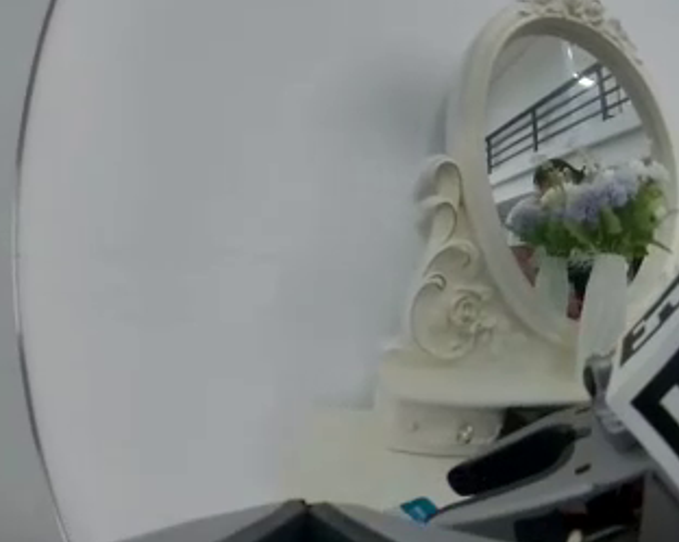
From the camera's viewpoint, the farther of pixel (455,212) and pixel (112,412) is pixel (112,412).
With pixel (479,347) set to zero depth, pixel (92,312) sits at 81 millimeters.
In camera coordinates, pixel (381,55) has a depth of 576 millimeters.
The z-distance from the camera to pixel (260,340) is 594 millimeters.
